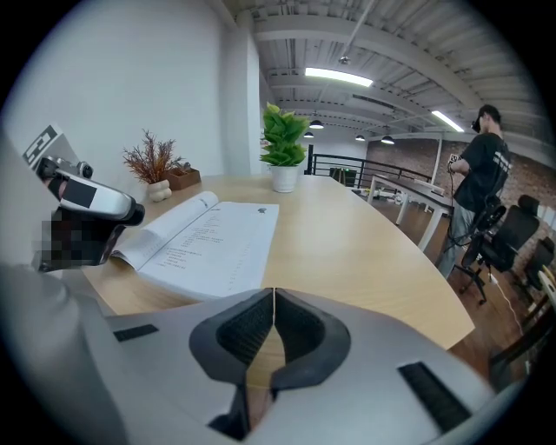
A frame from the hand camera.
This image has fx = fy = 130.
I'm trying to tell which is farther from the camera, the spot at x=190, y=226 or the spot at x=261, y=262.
the spot at x=190, y=226
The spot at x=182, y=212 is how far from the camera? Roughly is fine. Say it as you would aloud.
nine inches
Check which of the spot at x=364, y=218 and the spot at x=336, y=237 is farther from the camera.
the spot at x=364, y=218
